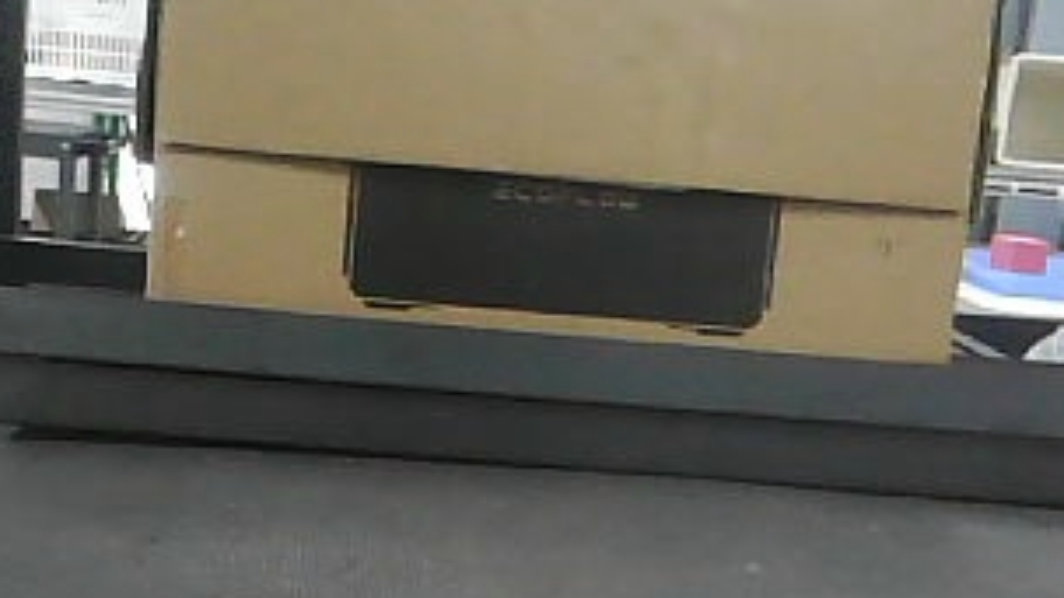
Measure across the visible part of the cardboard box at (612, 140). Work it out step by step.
Physical span: about 45.5 cm
Opposite edges: (157, 101), (973, 171)
Span in pixels = sqrt((973 - 157)^2 + (171 - 101)^2) = 819 px
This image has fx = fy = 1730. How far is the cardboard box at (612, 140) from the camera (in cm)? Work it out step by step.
Depth = focal length * physical span / span in pixels = 1730 * 45.5 / 819 = 96.1 cm
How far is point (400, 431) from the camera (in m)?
0.97
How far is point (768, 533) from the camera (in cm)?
88.8
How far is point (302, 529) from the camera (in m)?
0.83
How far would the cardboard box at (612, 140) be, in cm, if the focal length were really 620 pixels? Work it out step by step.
Depth = focal length * physical span / span in pixels = 620 * 45.5 / 819 = 34.4 cm
